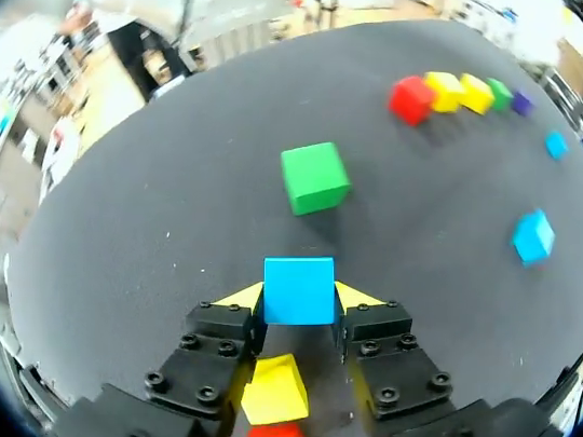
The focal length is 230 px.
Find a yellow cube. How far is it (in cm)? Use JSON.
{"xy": [274, 390], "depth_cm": 8.0}
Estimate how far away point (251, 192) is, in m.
0.152
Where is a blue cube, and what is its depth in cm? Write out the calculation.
Location: (299, 284)
Edges: (262, 291), (336, 291)
Span in pixels = 336 - 262 = 74 px
True span: about 3.1 cm
Distance = focal length * true span / span in pixels = 230 * 3.1 / 74 = 9.6 cm
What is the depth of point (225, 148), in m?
0.166
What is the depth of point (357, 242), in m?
0.140
